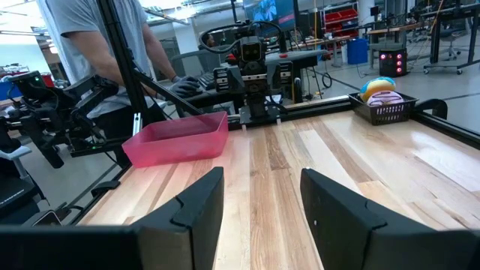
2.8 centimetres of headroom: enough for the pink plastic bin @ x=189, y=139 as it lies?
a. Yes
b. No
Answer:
b.
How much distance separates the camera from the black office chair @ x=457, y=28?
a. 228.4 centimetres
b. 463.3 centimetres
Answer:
b.
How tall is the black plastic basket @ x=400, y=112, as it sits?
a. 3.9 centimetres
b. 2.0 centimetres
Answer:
a.
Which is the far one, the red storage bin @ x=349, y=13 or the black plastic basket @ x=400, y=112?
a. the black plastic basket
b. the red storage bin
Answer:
b.
